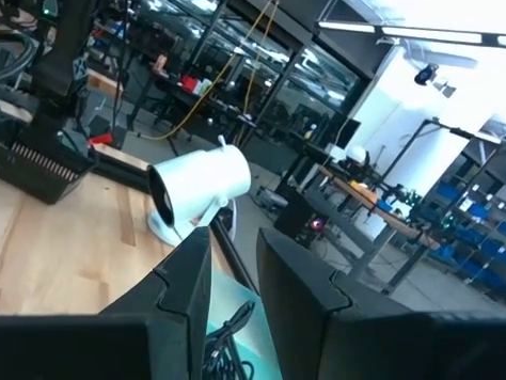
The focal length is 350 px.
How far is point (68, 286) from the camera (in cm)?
38.1
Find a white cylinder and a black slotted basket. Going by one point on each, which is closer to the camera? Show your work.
White cylinder: pixel (200, 181), depth ≈ 54.5 cm
Black slotted basket: pixel (29, 160), depth ≈ 47.5 cm
Compare the depths: 47.5 < 54.5
Closer: black slotted basket
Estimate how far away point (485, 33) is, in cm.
293.5
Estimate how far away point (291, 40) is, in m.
4.131
